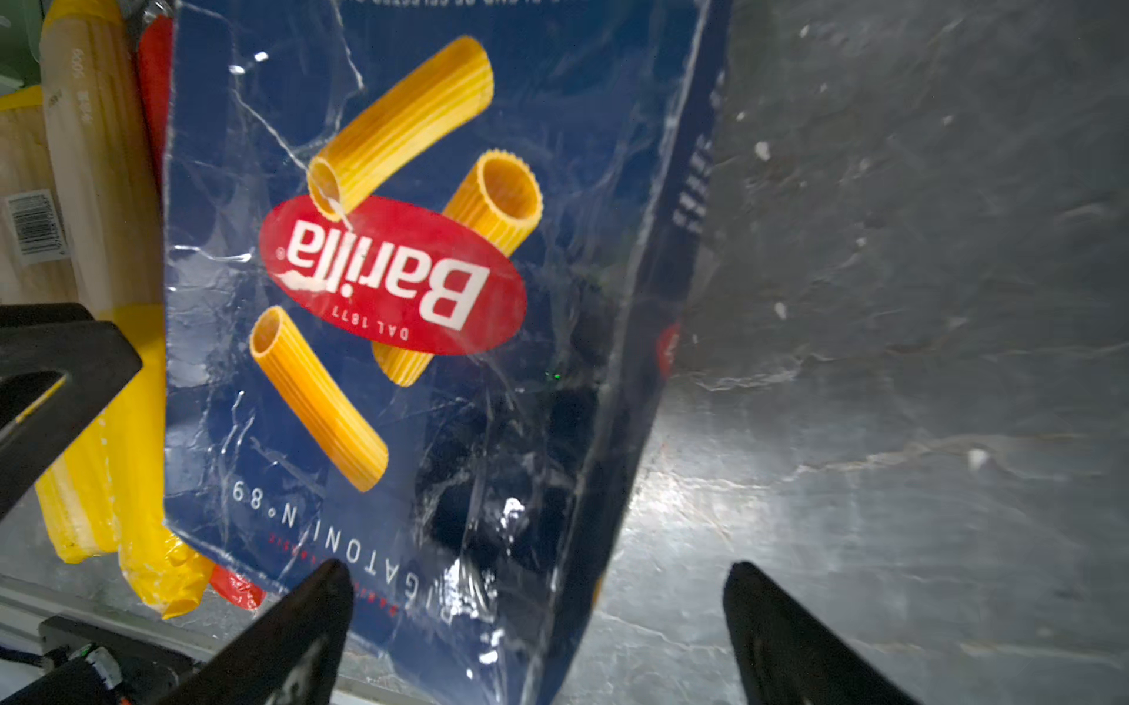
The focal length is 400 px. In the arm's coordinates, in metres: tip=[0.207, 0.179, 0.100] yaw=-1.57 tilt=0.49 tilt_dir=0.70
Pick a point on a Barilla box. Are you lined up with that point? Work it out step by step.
Barilla box: pixel (437, 170)
Going straight down, the gripper lands at: (546, 578)
Offset right in the image ≈ -0.028 m
Offset up in the image ≈ 0.091 m
Image right, in the arm's axes = (cos(yaw), sin(yaw)) = (cos(-1.57), sin(-1.57)) = (0.001, -1.000)
Image up, in the arm's axes = (-sin(yaw), cos(yaw)) = (1.000, 0.001)
Move = offset right * image right + offset up * image up = -0.028 * (0.001, -1.000) + 0.091 * (1.000, 0.001) = (0.091, 0.028) m
New position = tip + move = (0.207, 0.179) + (0.091, 0.028) = (0.298, 0.207) m
Distance to move = sqrt(0.091^2 + 0.028^2) = 0.095 m
Lined up (within 0.02 m)? 0.095 >= 0.02, so no
